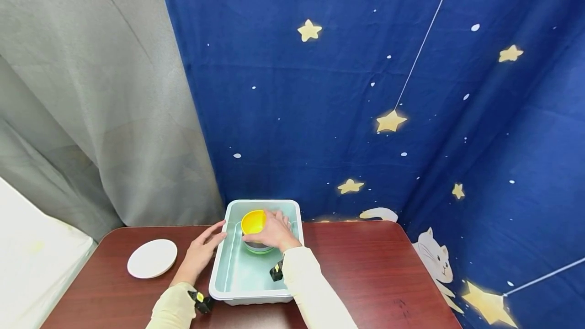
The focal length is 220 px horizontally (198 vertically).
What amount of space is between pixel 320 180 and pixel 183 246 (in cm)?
44.1

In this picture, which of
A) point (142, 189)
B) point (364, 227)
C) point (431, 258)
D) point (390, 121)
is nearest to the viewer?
point (390, 121)

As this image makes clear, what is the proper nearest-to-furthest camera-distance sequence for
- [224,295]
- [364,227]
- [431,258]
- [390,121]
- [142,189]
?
1. [224,295]
2. [390,121]
3. [142,189]
4. [431,258]
5. [364,227]

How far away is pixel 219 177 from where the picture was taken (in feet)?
1.910

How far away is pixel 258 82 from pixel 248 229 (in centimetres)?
42.1

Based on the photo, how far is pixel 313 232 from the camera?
75.6cm

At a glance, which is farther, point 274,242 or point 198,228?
point 198,228

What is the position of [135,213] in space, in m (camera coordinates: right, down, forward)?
(-0.493, 0.168, 0.656)

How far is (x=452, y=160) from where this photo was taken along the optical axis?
577mm

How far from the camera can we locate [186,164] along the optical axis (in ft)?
1.746

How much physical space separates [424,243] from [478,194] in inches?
10.83

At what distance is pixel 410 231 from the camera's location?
756mm

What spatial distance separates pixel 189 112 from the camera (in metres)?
0.438

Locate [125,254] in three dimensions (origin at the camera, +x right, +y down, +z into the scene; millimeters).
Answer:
(-495, 287, 619)

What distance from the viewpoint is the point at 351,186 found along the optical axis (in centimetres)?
65.9

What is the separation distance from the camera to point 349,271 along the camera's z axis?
2.106 feet

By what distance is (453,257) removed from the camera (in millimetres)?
559

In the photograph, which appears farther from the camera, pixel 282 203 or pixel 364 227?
pixel 364 227

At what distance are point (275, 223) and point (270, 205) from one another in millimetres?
129

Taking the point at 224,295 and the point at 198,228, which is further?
the point at 198,228

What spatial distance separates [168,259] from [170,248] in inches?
1.29

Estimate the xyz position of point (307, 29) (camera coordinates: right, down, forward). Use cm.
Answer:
(1.5, -25.0, 36.3)

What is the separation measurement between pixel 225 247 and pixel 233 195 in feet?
0.545
